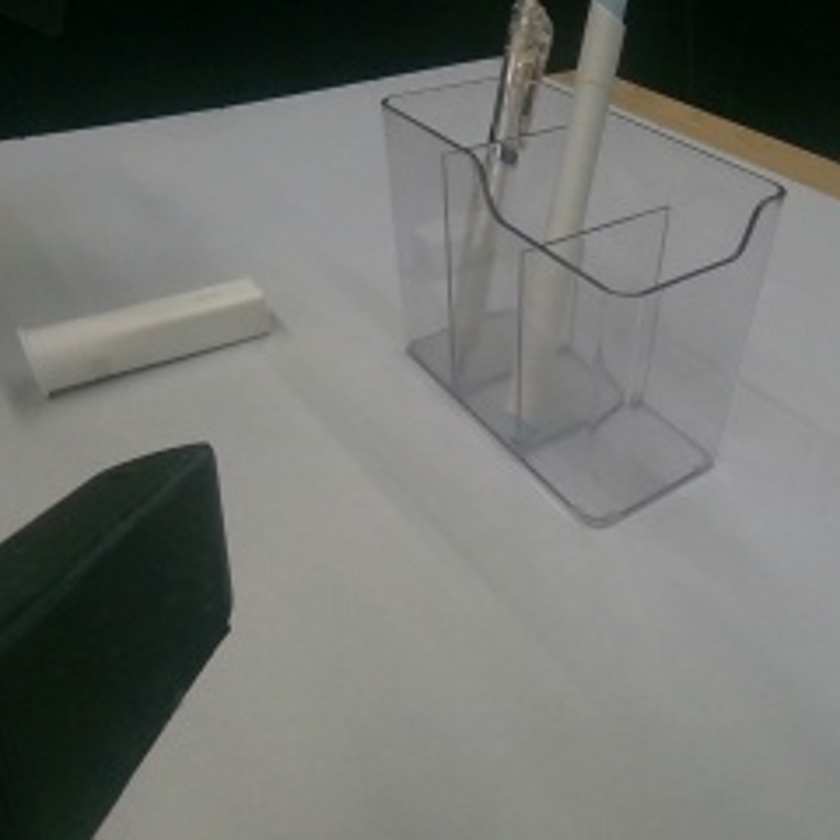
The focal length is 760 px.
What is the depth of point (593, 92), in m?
0.244
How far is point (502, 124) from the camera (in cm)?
27.6
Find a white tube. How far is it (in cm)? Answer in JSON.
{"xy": [92, 348], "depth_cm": 28.5}
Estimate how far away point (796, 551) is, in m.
0.241
